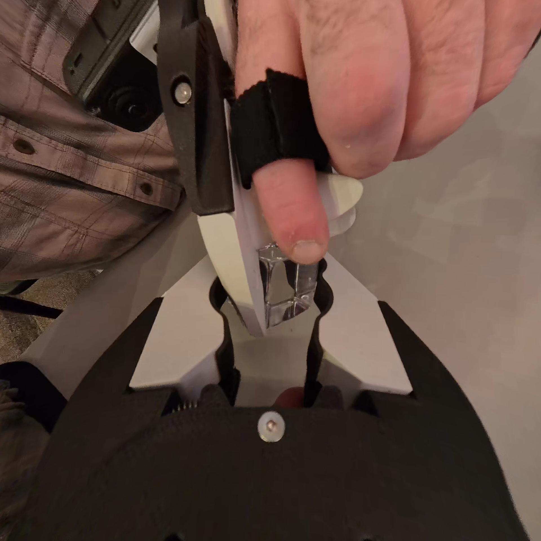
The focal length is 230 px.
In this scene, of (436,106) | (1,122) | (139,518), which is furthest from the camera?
(1,122)

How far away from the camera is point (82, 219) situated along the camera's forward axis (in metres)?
0.232

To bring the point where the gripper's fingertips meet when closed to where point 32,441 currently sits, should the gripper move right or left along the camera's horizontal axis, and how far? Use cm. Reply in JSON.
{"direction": "left", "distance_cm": 20.4}

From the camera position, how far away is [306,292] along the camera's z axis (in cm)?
11.9

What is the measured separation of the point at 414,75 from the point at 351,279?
70 millimetres

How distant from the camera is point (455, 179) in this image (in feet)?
0.785

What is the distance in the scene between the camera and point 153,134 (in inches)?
9.85

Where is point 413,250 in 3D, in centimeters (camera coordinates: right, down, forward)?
(14.0, -1.9, 22.1)

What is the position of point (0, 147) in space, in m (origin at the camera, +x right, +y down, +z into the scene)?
(-0.219, -0.100, 0.184)

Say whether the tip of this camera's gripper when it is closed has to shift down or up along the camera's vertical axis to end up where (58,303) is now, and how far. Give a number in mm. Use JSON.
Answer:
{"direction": "down", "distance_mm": 198}

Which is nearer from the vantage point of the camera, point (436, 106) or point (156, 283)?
point (436, 106)

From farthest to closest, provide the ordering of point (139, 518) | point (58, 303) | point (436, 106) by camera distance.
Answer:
point (58, 303) → point (436, 106) → point (139, 518)

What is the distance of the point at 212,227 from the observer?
3.24 inches

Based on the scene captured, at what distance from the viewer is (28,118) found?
19.3 centimetres

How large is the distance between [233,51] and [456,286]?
234mm

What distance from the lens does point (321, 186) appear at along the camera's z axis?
0.083m

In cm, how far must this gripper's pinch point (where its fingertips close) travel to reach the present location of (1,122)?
24.2

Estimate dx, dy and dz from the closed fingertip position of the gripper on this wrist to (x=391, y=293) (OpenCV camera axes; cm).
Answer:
(11.2, 3.6, 5.9)

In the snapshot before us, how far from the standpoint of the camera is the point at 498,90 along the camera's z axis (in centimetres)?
7.1

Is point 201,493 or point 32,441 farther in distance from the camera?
point 32,441

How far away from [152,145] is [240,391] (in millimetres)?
276

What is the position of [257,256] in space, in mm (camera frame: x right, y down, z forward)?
(-5, -6, 95)

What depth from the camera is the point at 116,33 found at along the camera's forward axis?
105mm

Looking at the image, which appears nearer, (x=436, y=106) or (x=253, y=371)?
(x=436, y=106)

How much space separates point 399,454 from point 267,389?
0.176 meters

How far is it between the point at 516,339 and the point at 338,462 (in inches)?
8.78

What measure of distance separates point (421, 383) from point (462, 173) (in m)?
0.275
